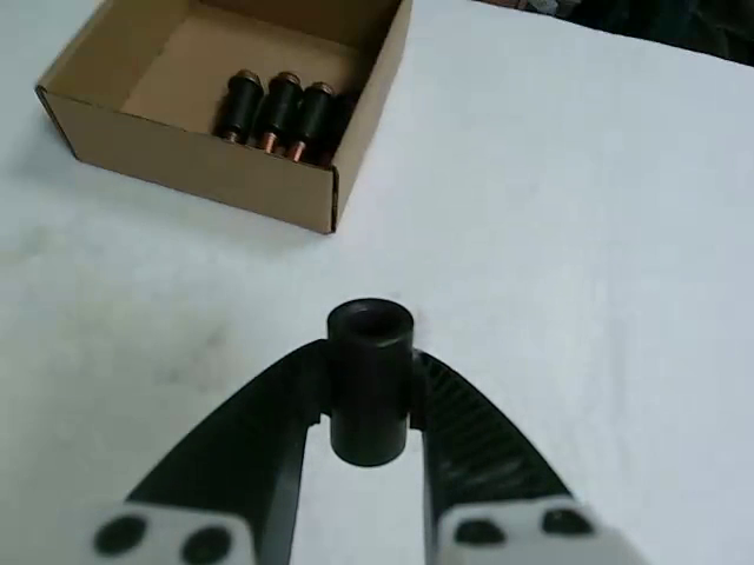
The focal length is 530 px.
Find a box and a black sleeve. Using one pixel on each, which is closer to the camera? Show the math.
Box: pixel (178, 177), depth ~ 30.0 cm
Black sleeve: pixel (371, 354), depth ~ 12.3 cm
Depths: 12.3 < 30.0
Closer to the camera: black sleeve
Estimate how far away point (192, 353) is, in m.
0.266
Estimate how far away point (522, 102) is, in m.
0.388
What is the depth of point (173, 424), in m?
0.249
